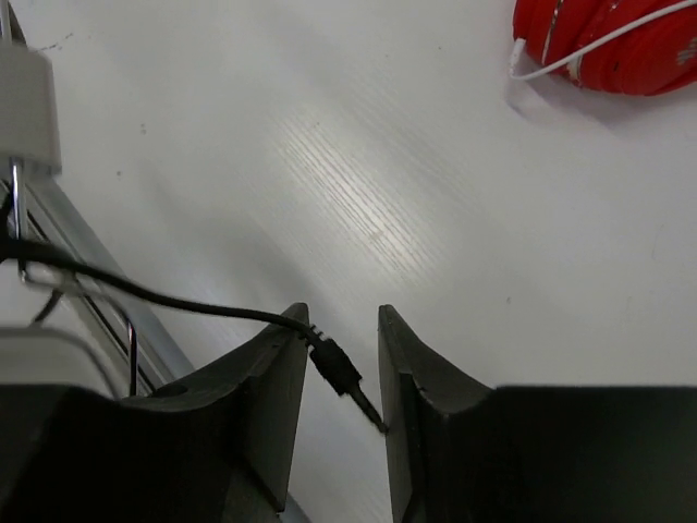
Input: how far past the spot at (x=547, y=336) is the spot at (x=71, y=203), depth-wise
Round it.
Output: 7 centimetres
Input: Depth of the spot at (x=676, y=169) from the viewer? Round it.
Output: 27 centimetres
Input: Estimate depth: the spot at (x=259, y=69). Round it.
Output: 33 centimetres
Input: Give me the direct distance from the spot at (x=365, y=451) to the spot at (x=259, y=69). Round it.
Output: 29 centimetres
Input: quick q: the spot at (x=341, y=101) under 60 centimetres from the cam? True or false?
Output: true
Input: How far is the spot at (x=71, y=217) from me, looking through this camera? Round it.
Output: 34 centimetres
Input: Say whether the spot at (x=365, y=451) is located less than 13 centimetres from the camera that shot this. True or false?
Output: false
